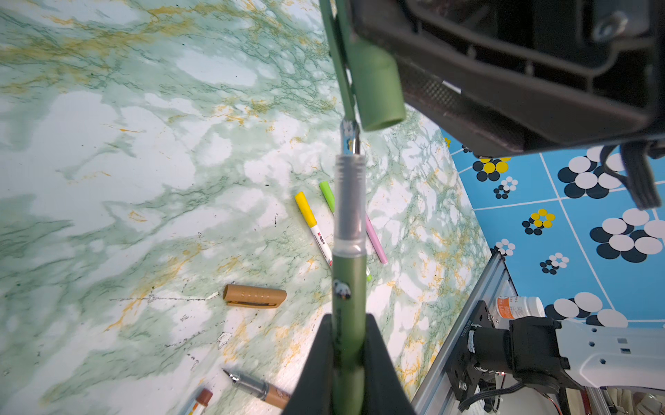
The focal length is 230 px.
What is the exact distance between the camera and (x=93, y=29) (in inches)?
8.05

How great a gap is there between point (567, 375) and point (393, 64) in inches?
17.74

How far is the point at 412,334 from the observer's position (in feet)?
1.145

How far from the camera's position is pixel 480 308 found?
0.482 metres

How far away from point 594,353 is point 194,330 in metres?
0.460

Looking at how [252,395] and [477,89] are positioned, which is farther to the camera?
[252,395]

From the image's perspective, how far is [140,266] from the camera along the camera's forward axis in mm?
181

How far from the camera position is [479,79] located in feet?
0.204

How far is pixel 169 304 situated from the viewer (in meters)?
0.185

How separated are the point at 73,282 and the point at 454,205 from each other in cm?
60.1

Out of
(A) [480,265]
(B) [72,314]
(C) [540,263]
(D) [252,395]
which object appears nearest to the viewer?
(B) [72,314]

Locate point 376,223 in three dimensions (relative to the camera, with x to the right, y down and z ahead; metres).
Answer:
(0.046, 0.047, 0.368)

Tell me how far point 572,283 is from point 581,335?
34.1 cm

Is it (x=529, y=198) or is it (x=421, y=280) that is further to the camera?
(x=529, y=198)

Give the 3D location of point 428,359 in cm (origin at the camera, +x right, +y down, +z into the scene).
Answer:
(12.5, 24.0, 35.7)

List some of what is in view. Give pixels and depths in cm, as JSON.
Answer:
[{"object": "dark-green pen", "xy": [348, 287], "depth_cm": 7.2}, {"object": "dark-green cap", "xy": [378, 85], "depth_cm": 6.3}]

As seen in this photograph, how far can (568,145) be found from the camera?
76 mm

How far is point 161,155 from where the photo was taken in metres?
0.210
